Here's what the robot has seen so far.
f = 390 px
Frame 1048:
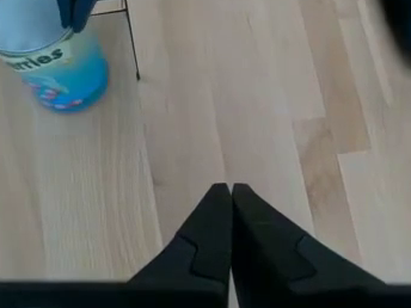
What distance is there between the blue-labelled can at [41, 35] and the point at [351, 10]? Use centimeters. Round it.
45 cm
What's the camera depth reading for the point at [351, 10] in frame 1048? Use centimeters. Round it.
54 cm
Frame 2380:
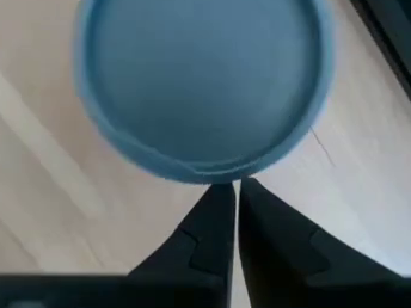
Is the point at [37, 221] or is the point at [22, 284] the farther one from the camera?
the point at [37, 221]
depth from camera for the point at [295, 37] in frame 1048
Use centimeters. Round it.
52 cm
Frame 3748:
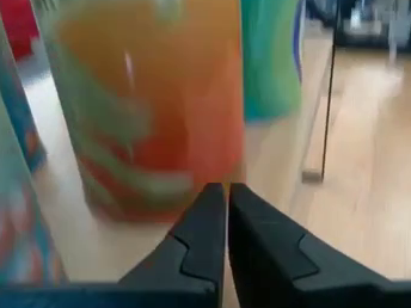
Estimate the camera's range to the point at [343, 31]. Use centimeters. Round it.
73 cm
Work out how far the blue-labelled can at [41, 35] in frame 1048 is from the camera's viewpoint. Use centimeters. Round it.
23 cm
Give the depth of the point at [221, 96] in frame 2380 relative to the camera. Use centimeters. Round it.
10 cm
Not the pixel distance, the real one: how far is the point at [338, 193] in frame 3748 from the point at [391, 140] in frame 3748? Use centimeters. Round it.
12 cm
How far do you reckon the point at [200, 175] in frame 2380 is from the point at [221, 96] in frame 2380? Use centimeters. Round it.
2 cm
